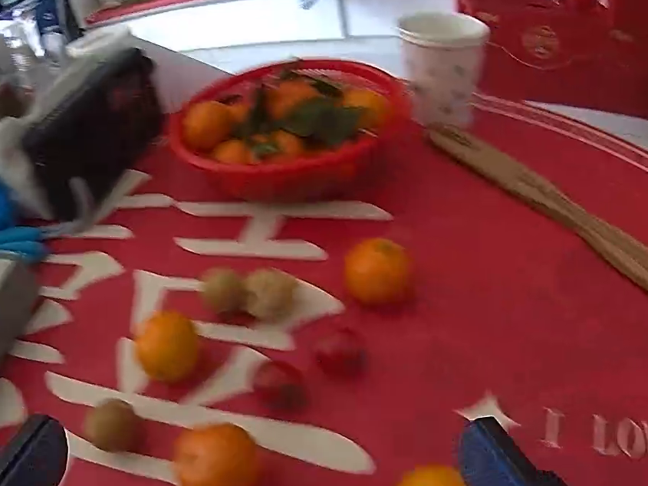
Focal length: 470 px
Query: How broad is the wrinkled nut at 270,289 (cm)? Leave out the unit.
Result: 2.4
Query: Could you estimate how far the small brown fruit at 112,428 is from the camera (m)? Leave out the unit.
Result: 0.207
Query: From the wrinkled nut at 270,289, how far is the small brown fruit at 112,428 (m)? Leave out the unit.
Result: 0.105
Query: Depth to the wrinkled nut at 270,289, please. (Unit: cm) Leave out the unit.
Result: 24.1
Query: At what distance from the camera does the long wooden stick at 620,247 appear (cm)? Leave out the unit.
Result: 22.5
